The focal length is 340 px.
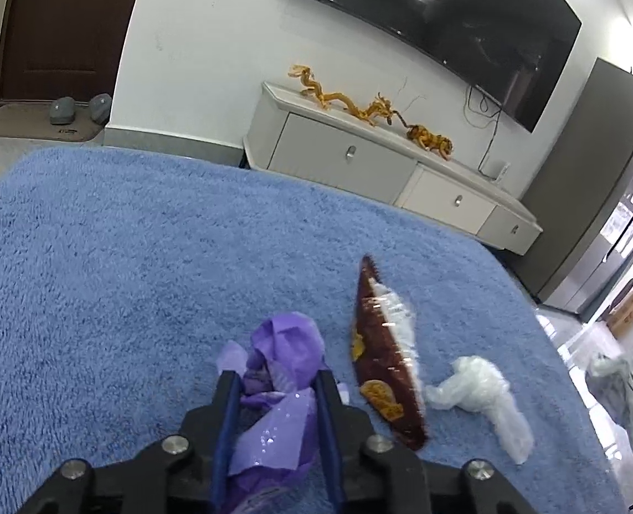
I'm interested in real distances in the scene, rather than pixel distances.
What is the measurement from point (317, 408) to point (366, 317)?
0.096 m

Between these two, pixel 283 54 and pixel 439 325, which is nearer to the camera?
pixel 439 325

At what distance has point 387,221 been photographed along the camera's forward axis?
14.51 inches

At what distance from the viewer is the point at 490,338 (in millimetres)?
284

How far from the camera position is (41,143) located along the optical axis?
3.481 feet

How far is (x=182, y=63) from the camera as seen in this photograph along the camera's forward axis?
44.08 inches

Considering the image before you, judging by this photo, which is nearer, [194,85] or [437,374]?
[437,374]

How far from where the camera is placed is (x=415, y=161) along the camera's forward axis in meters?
1.358

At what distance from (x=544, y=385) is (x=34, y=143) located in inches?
69.63

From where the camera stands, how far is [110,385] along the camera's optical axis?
0.397 ft

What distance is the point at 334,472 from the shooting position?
0.223ft

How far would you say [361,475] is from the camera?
0.212ft

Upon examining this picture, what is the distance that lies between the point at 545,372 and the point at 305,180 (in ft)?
3.634

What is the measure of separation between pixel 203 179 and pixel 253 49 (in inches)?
45.87

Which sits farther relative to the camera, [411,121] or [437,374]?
[411,121]

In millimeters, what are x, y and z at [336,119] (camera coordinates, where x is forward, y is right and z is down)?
(1157, 82, -494)

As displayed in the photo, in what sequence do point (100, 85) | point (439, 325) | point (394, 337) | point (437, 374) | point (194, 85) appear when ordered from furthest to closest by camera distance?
point (100, 85), point (194, 85), point (439, 325), point (437, 374), point (394, 337)

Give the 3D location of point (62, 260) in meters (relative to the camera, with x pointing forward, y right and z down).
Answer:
(0.158, -0.146, -0.002)

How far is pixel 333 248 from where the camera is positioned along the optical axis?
0.920 feet

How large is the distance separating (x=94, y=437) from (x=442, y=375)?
0.700 ft

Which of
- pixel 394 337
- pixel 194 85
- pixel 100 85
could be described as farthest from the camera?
pixel 100 85

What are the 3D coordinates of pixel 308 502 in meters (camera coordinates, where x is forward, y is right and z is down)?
(0.117, -0.001, 0.104)

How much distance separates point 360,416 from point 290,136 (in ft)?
3.827
